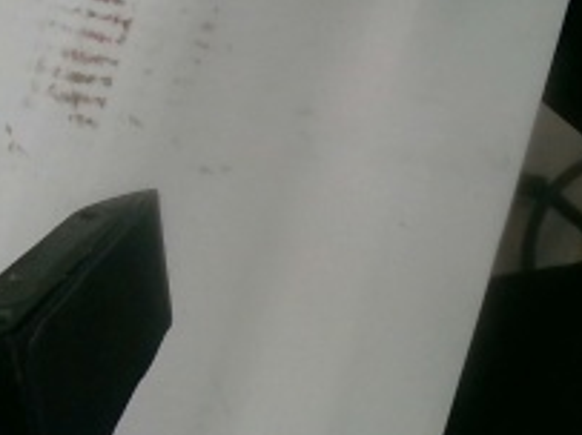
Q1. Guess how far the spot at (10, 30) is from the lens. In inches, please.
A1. 13.2

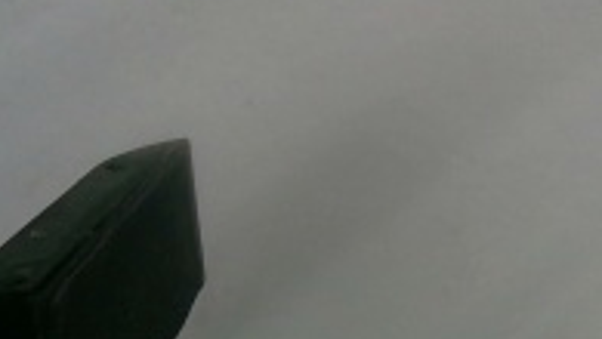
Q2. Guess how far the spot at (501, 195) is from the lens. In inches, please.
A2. 7.2

